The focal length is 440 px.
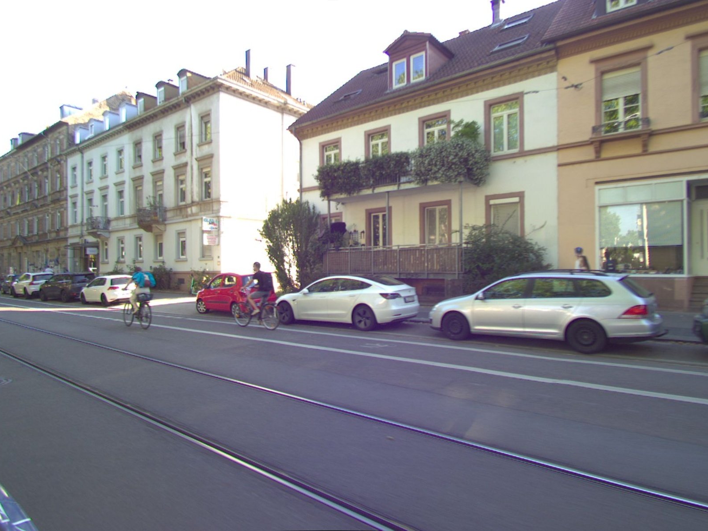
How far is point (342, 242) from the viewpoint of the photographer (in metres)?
19.2

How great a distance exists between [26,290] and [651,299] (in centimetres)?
3197

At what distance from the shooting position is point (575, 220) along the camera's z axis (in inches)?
562

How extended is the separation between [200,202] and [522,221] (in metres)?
19.2

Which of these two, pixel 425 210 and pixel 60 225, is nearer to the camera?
pixel 425 210

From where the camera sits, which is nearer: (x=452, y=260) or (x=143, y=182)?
(x=452, y=260)

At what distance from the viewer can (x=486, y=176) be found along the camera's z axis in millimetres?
15970

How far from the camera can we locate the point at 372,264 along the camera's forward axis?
17.2 m

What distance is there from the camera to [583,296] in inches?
327

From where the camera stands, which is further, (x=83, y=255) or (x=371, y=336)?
(x=83, y=255)

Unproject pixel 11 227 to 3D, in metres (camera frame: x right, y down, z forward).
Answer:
(-40.86, -4.45, 51.01)

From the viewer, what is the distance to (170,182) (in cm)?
2927

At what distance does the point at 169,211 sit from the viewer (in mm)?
29069

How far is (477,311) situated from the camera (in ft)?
31.3

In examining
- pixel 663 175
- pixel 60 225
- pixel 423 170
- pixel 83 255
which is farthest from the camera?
pixel 60 225

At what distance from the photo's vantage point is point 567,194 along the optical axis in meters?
14.4

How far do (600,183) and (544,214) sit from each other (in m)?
1.80

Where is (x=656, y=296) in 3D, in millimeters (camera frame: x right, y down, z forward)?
(5454, 544, 8202)

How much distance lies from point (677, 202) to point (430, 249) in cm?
713

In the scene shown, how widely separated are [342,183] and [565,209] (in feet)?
26.6

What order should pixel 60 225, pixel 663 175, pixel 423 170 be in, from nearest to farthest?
1. pixel 663 175
2. pixel 423 170
3. pixel 60 225

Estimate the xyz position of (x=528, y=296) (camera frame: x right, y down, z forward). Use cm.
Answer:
(348, 60, 900)

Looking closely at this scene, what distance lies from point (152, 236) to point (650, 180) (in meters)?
28.8
